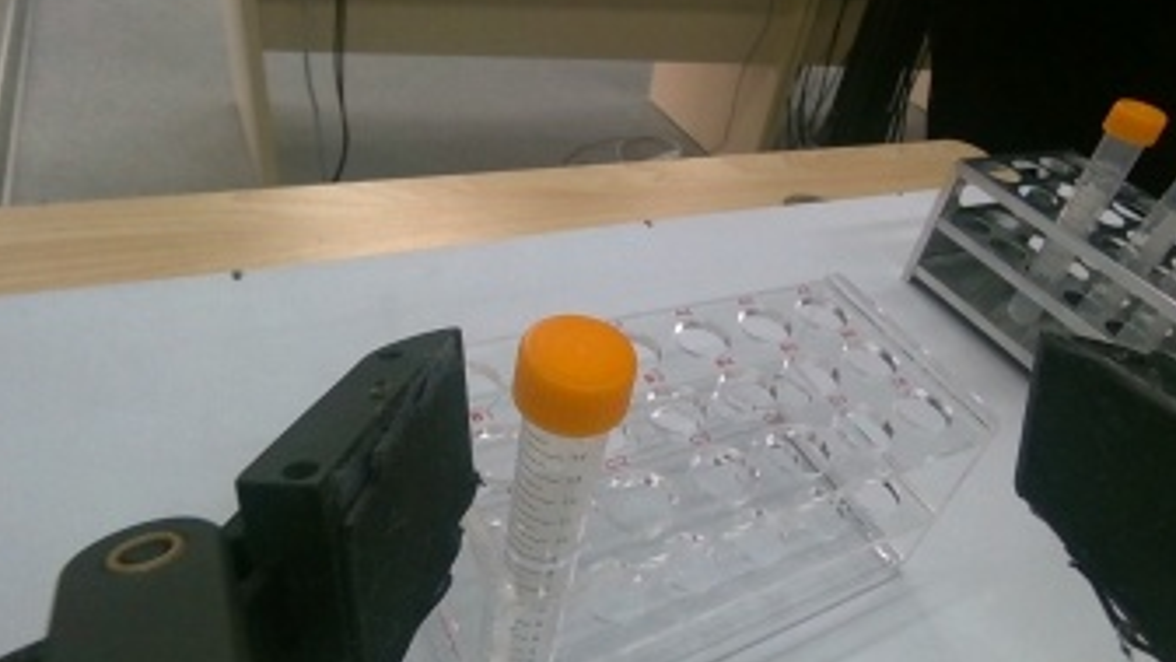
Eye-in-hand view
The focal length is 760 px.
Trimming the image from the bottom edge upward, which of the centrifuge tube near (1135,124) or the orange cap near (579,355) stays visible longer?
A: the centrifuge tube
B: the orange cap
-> A
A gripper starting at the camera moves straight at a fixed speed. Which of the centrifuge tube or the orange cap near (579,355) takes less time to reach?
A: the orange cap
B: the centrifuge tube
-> A
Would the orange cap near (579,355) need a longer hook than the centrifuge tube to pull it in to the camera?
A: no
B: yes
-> A
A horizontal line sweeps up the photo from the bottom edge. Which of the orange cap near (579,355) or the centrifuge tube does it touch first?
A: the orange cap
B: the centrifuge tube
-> A
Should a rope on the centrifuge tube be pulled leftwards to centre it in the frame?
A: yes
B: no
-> A
